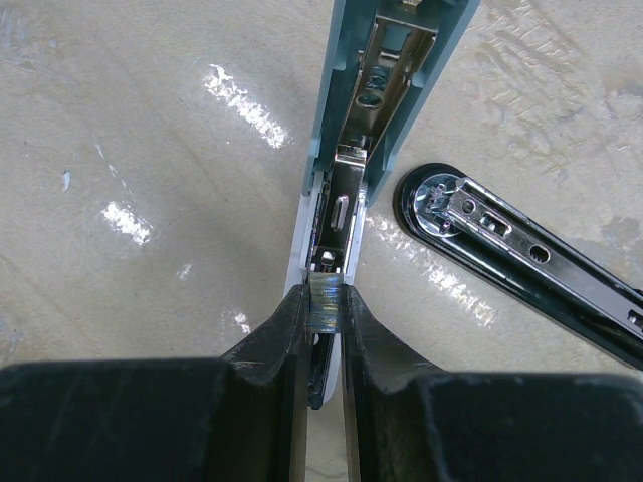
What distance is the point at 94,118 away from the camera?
0.171 m

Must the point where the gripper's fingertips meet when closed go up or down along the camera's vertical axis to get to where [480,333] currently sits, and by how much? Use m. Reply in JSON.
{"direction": "down", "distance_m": 0.024}

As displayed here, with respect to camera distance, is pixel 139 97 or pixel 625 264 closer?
pixel 139 97

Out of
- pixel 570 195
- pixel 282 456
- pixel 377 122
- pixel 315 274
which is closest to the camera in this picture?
pixel 282 456

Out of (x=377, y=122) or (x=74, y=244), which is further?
(x=74, y=244)

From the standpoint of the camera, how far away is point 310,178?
141 millimetres

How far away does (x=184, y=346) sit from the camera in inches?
7.05

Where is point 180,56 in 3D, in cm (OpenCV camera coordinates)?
(-6.6, -8.4, 17.3)

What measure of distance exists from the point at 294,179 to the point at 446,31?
105 millimetres

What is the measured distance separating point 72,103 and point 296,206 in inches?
4.21

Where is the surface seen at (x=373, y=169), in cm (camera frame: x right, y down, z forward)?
(1.5, -2.7, 13.8)

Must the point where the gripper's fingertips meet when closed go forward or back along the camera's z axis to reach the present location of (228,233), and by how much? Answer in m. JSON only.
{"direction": "forward", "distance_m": 0.029}

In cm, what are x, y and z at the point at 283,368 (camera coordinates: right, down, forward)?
(-0.9, 2.3, 7.4)

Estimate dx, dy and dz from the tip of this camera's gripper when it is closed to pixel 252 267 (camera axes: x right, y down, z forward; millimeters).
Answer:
(-33, -9, 30)

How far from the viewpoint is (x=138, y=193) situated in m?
0.174

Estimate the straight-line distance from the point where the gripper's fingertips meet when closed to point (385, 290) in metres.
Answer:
0.045

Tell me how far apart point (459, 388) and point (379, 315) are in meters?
0.156

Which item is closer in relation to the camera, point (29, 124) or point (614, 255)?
point (29, 124)

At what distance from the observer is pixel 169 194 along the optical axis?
175 mm

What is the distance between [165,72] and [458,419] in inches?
7.37

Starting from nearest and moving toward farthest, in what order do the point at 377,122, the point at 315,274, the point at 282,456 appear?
the point at 282,456 → the point at 377,122 → the point at 315,274

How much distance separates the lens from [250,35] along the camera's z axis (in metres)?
0.175

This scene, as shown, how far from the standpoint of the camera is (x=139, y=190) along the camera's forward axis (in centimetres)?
17.4

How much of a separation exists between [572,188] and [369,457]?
7.09 inches

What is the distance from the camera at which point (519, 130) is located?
7.37 inches

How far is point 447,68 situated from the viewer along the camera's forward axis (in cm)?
18.3

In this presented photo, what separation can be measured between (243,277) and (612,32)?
8.32 inches
